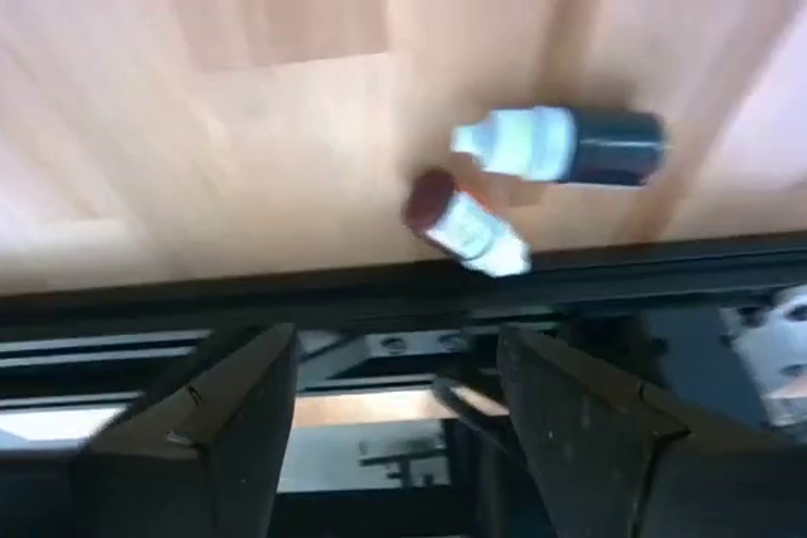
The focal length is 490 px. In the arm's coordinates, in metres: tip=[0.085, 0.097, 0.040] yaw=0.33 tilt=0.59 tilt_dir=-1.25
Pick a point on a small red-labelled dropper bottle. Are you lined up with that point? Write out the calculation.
Small red-labelled dropper bottle: at (449, 218)
Spot straight below the gripper: (401, 180)
Error right in the image ≈ 0.012 m
Error up in the image ≈ -0.002 m
Image right, in the arm's axes = (cos(yaw), sin(yaw)) = (cos(0.33), sin(0.33)) = (0.946, 0.324)
Image up, in the arm's axes = (-sin(yaw), cos(yaw)) = (-0.324, 0.946)
Move = error right × image right + error up × image up = 0.012 × (0.946, 0.324) + (-0.002) × (-0.324, 0.946) = (0.012, 0.002) m
Goal = tip + move = (0.085, 0.097) + (0.012, 0.002) = (0.097, 0.099) m
Distance to move = √(0.012² + 0.002²) = 0.012 m
Lined up (within 0.02 m)? 0.012 < 0.02, so yes
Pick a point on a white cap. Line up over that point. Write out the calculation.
White cap: at (505, 260)
Spot straight below the gripper: (401, 180)
Error right in the image ≈ 0.034 m
Error up in the image ≈ -0.024 m
Image right, in the arm's axes = (cos(yaw), sin(yaw)) = (cos(0.33), sin(0.33)) = (0.946, 0.324)
Image up, in the arm's axes = (-sin(yaw), cos(yaw)) = (-0.324, 0.946)
Move = error right × image right + error up × image up = 0.034 × (0.946, 0.324) + (-0.024) × (-0.324, 0.946) = (0.040, -0.012) m
Goal = tip + move = (0.085, 0.097) + (0.040, -0.012) = (0.125, 0.085) m
Distance to move = √(0.040² + (-0.012)²) = 0.042 m
Lined up before the move (within 0.02 m)? 0.042 ≥ 0.02, so no
